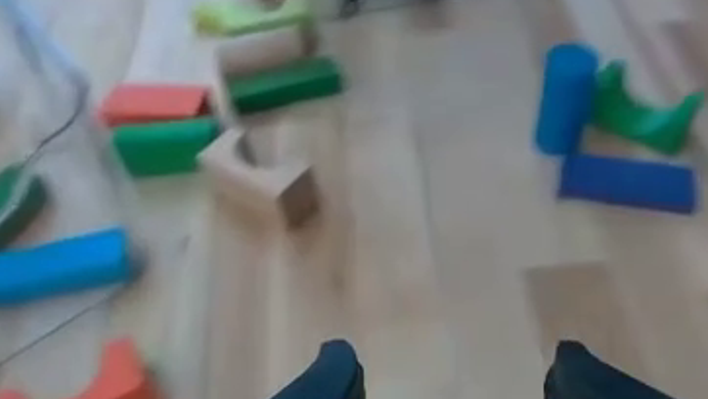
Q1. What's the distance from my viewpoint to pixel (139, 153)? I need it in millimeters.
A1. 389 mm

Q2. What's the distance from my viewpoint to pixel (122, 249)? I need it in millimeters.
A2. 338 mm

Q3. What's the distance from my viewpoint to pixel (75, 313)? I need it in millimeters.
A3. 334 mm

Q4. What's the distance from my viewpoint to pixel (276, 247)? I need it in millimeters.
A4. 354 mm

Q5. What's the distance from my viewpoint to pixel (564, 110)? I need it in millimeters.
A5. 359 mm

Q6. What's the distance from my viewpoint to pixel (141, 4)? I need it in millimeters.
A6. 542 mm

